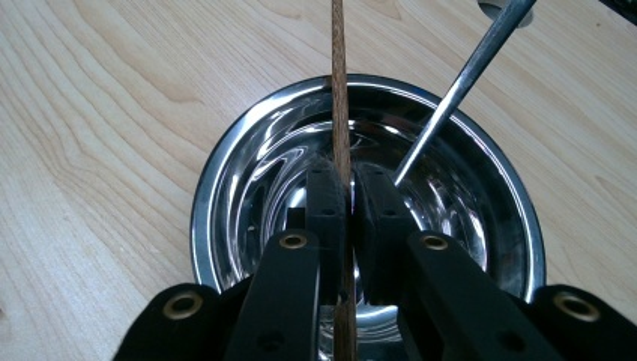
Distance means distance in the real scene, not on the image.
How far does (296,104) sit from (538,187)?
16.5 cm

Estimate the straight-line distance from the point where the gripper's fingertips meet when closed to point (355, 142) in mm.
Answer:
66

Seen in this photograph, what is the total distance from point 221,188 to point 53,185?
0.105 m

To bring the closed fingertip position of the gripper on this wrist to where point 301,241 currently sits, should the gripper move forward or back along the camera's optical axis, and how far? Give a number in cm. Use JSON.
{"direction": "back", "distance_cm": 4.0}

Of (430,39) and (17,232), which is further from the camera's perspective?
(430,39)

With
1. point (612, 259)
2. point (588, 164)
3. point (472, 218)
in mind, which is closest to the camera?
point (472, 218)

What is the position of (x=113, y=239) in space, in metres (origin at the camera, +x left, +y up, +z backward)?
(0.099, -0.029, -0.158)

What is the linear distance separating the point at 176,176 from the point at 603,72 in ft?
1.060

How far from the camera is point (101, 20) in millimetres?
208

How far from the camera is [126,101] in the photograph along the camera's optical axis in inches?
7.38

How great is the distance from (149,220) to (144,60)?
0.103m

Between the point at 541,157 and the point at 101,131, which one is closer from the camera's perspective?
the point at 101,131

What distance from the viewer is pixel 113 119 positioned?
18.2 cm

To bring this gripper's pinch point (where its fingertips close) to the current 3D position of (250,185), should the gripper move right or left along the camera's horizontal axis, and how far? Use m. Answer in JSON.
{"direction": "left", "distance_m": 0.038}

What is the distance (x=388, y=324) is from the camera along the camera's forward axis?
0.150 meters

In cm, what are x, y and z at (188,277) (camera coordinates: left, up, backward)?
(6.2, -4.7, -15.6)

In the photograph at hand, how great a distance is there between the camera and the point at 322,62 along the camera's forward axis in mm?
219

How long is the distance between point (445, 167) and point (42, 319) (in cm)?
19.4

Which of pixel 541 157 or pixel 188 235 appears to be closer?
pixel 188 235

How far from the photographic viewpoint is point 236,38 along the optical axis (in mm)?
217

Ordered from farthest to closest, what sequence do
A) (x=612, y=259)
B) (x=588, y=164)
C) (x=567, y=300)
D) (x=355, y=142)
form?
(x=588, y=164), (x=612, y=259), (x=355, y=142), (x=567, y=300)

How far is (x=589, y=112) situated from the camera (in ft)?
0.780

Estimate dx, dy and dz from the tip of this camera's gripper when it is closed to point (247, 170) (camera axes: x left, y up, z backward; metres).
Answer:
(0.039, 0.011, -0.026)

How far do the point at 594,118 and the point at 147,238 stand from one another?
0.997 ft

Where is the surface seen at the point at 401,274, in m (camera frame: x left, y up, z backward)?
(-0.020, -0.022, -0.077)

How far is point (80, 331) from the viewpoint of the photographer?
0.141m

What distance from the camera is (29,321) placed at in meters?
0.140
